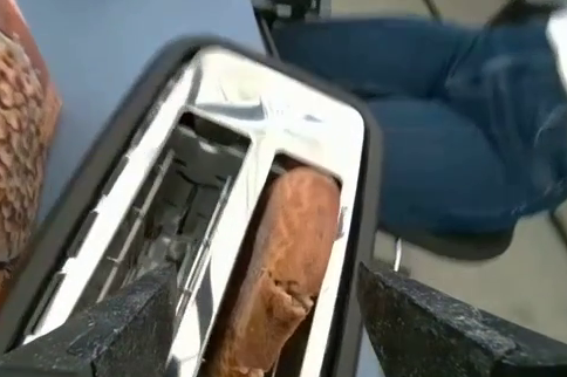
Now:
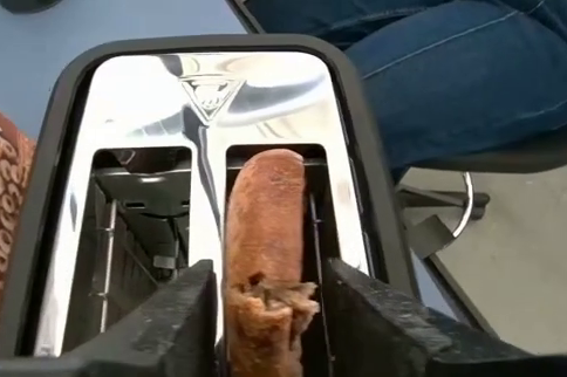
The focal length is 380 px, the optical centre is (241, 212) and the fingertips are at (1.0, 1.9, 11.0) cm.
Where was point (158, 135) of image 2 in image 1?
[232, 118]
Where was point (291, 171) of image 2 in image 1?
[332, 201]
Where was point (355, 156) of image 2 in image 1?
[359, 196]
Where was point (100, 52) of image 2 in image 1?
[211, 39]
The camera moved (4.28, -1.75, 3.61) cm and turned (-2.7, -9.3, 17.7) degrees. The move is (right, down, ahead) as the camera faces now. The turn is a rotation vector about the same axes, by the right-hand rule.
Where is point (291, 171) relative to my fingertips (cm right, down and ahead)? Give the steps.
In image 1: (332, 201)
Lens distortion: small
Without the rotation = (332, 201) rotated by (2.7, 9.3, -17.7) degrees = (389, 144)
Shift in x = 389 - 291 = 98 px
Pixels from centre = 389 - 241 = 148 px
Depth = (focal length · move right - pixels from centre · move ahead) / shift = (380 · 4.28 - 148 · 3.61) / 98 = (1626.4 - 534.28) / 98 = 1092.12 / 98 = 11.1 cm
Right of the camera = (x - centre x) · depth / focal length = (291 - 241) · 11.1 / 380 = 1.5 cm
Down from the camera = (y - centre y) · depth / focal length = (171 - 212) · 11.1 / 380 = -1.2 cm
From the fingertips = (right, down, depth) - fingertips = (1.5, -1.2, 11.1) - (1.0, 1.9, 11.0) = (0.5, -3.1, 0.1) cm
Between the fingers? no
